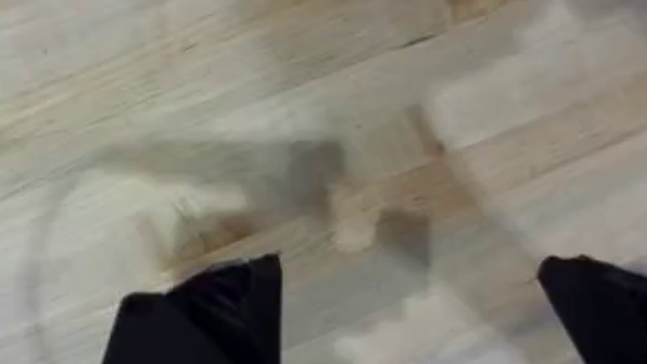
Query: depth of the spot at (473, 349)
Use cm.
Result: The depth is 45.8cm.
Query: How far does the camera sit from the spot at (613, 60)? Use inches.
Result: That's 19.5in.
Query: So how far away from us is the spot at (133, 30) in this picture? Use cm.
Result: Close to 42.0cm.
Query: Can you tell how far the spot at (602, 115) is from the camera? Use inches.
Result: Roughly 19.3in.
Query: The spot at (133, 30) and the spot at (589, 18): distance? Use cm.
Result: Best guess: 36.1cm.
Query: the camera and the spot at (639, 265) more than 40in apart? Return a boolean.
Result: false
